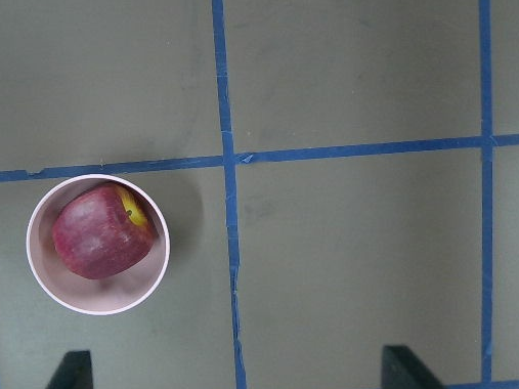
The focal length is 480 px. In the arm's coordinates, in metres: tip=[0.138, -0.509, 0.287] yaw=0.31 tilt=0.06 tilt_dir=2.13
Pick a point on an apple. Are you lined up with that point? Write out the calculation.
Apple: at (104, 232)
Going straight down, the gripper lands at: (219, 236)
Offset right in the picture ≈ -0.093 m
Offset up in the picture ≈ 0.014 m
Picture right, in the arm's axes = (cos(yaw), sin(yaw)) = (cos(0.31), sin(0.31)) = (0.952, 0.305)
Picture up, in the arm's axes = (-sin(yaw), cos(yaw)) = (-0.305, 0.952)
Move = offset right × picture right + offset up × picture up = -0.093 × (0.952, 0.305) + 0.014 × (-0.305, 0.952) = (-0.093, -0.015) m
Goal = tip + move = (0.138, -0.509) + (-0.093, -0.015) = (0.045, -0.524) m
Distance to move = √((-0.093)² + (-0.015)²) = 0.094 m
Lined up (within 0.02 m)? 0.094 ≥ 0.02, so no
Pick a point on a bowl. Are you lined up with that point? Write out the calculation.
Bowl: at (113, 294)
Going straight down, the gripper lands at: (219, 236)
Offset right in the picture ≈ -0.095 m
Offset up in the picture ≈ -0.045 m
Picture right, in the arm's axes = (cos(yaw), sin(yaw)) = (cos(0.31), sin(0.31)) = (0.952, 0.305)
Picture up, in the arm's axes = (-sin(yaw), cos(yaw)) = (-0.305, 0.952)
Move = offset right × picture right + offset up × picture up = -0.095 × (0.952, 0.305) + (-0.045) × (-0.305, 0.952) = (-0.077, -0.072) m
Goal = tip + move = (0.138, -0.509) + (-0.077, -0.072) = (0.061, -0.581) m
Distance to move = √((-0.077)² + (-0.072)²) = 0.105 m
Lined up (within 0.02 m)? 0.105 ≥ 0.02, so no
